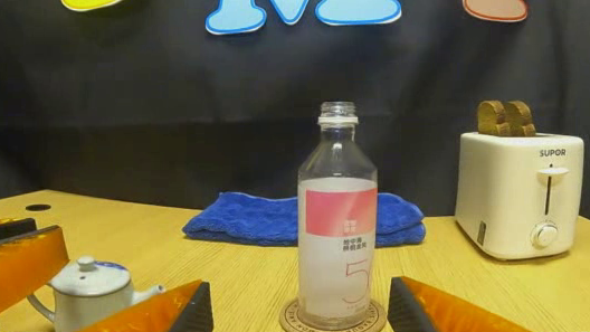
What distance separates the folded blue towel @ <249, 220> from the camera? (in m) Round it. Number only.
0.53
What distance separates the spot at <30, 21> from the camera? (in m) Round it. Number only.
0.63
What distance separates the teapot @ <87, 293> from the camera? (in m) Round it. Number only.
0.19
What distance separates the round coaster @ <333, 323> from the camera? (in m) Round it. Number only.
0.27
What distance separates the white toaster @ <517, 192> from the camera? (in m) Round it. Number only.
0.34
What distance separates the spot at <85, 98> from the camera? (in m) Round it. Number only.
0.65
